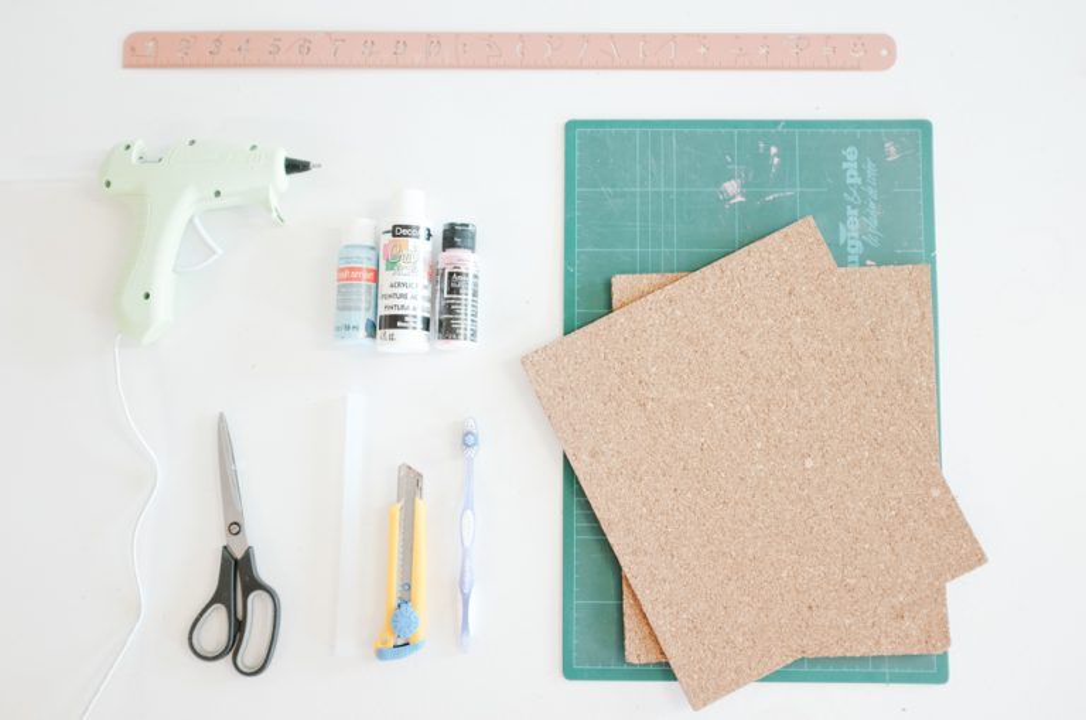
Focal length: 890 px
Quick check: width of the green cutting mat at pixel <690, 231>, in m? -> 0.308 meters
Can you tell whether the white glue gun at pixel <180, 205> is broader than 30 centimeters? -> No
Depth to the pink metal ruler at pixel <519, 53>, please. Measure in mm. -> 748 millimeters
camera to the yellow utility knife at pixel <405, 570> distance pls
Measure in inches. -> 27.1 inches
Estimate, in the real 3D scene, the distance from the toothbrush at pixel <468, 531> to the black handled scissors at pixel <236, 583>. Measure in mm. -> 185 millimeters
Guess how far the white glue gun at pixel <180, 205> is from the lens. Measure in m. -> 0.711 meters
